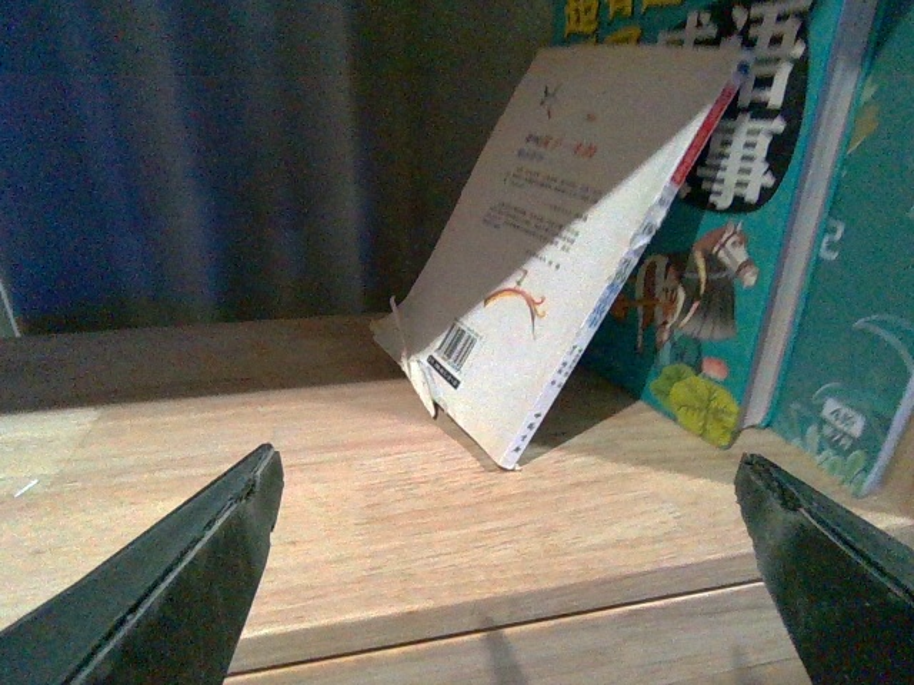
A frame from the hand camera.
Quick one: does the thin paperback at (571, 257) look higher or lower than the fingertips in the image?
Higher.

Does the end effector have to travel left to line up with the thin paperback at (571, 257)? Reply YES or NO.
NO.

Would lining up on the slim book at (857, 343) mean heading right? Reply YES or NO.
YES.

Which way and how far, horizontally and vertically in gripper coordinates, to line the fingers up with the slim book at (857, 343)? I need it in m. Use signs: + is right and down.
[0.159, 0.046]

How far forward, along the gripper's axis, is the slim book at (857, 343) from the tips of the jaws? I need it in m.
0.128

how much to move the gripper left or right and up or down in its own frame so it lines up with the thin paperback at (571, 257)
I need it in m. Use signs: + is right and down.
[0.044, 0.024]

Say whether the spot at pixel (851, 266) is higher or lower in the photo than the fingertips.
Higher.

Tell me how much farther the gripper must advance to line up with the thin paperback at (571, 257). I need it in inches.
6.6

